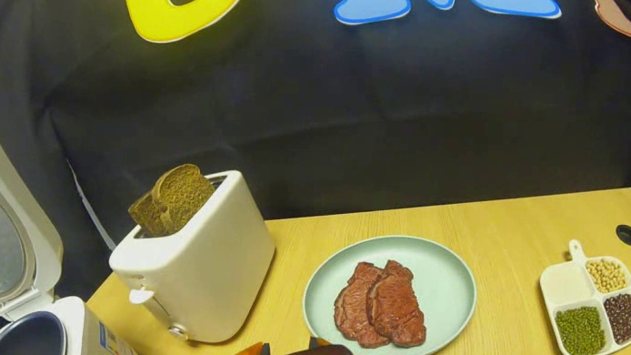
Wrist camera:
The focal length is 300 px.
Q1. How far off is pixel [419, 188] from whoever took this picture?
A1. about 17.4 in

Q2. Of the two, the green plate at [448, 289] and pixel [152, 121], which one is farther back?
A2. pixel [152, 121]

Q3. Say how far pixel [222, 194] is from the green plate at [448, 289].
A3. about 11.7 in

